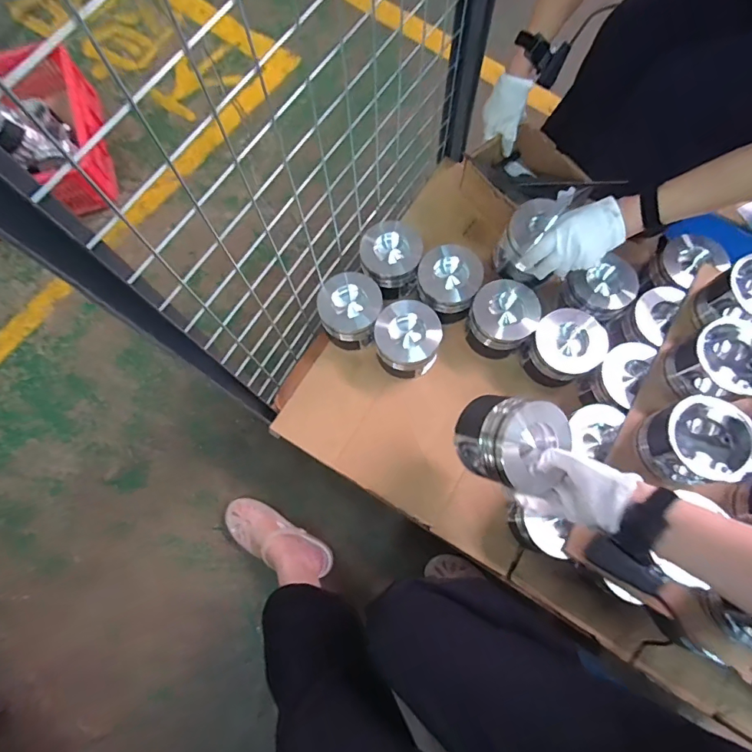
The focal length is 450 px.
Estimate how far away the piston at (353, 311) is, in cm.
83.1
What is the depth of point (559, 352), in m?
0.74
